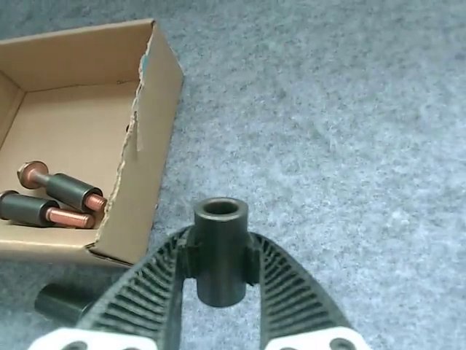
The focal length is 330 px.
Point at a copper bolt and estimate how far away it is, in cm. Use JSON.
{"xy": [70, 219], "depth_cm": 21.0}
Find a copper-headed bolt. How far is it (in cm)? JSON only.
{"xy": [76, 193], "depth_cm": 21.0}
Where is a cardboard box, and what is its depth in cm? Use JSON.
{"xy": [76, 85], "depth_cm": 28.0}
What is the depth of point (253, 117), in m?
0.226
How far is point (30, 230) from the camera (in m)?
0.187
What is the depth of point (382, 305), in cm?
15.9
